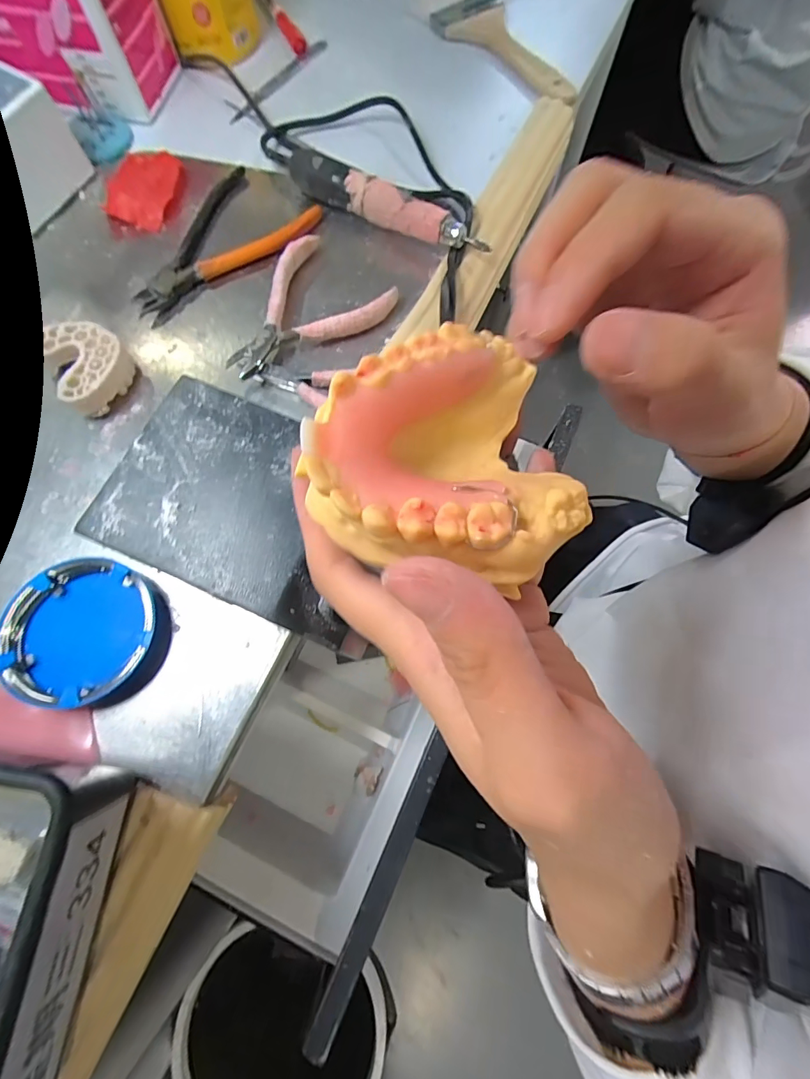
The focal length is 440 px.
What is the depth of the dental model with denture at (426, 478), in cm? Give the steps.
Opposite edges: (305, 494), (588, 494)
Actual span: about 7.6 cm
Span in pixels = 588 - 305 = 283 px
Depth = focal length * actual span / span in pixels = 440 * 7.6 / 283 = 11.8 cm
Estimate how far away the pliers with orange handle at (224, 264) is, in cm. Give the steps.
Opposite edges: (144, 315), (315, 203)
Actual span: about 15.2 cm
Span in pixels = sqrt((315 - 144)^2 + (315 - 203)^2) = 204 px
Depth = focal length * actual span / span in pixels = 440 * 15.2 / 204 = 32.8 cm
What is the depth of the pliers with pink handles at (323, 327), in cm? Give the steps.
Opposite edges: (315, 235), (228, 368)
Actual span: about 11.1 cm
Span in pixels = sqrt((315 - 228)^2 + (368 - 235)^2) = 159 px
Depth = focal length * actual span / span in pixels = 440 * 11.1 / 159 = 30.7 cm
